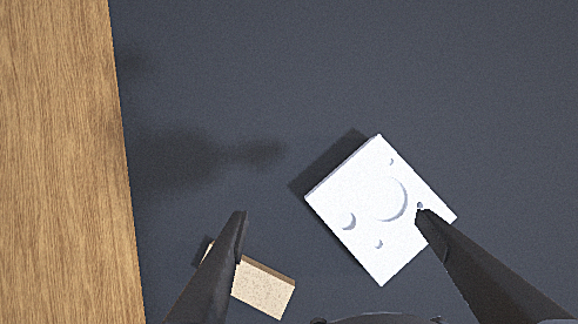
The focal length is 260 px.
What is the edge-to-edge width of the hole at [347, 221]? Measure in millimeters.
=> 20 millimeters
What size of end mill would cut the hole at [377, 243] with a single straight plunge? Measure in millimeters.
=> 10 millimeters
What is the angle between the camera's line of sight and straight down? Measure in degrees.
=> 4 degrees
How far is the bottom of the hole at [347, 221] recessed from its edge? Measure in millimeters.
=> 6 millimeters
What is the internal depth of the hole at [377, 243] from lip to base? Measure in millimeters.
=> 4 millimeters
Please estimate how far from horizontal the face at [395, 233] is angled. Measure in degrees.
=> 0 degrees
